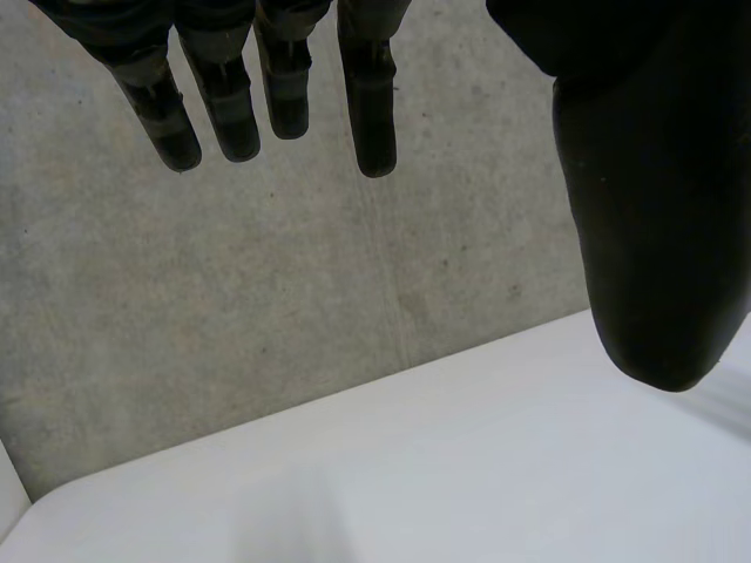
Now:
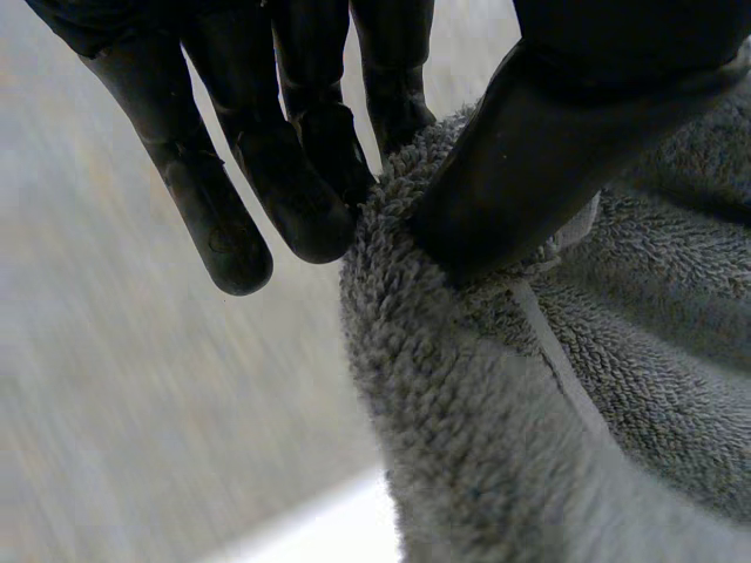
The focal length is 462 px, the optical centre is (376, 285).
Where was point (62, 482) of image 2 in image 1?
[68, 344]
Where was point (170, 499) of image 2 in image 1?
[149, 370]
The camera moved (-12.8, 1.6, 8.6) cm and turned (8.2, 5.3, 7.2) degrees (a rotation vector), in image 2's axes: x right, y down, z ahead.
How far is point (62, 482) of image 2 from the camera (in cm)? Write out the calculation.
Same point in image 1: (68, 344)
Lens distortion: small
With the camera's turn undone = (68, 344) rotated by (-8.2, -5.3, -7.2) degrees = (4, 465)
Disparity in x = 4 − 62 = -58 px
Pixels from centre = 4 − 376 = -372 px
Depth = (focal length × move right − pixels from centre × move ahead) / disparity = (462 × (-12.8) − (-372) × 8.6) / (-58) = (-5913.6 − (-3199.2)) / (-58) = -2714.4 / (-58) = 46.8 cm
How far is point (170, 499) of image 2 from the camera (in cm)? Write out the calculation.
Same point in image 1: (149, 370)
Lens distortion: small
With the camera's turn undone = (149, 370) rotated by (-8.2, -5.3, -7.2) degrees = (100, 481)
Disparity in x = 100 − 170 = -70 px
Pixels from centre = 100 − 376 = -276 px
Depth = (focal length × move right − pixels from centre × move ahead) / disparity = (462 × (-12.8) − (-276) × 8.6) / (-70) = (-5913.6 − (-2373.6)) / (-70) = -3540 / (-70) = 50.6 cm
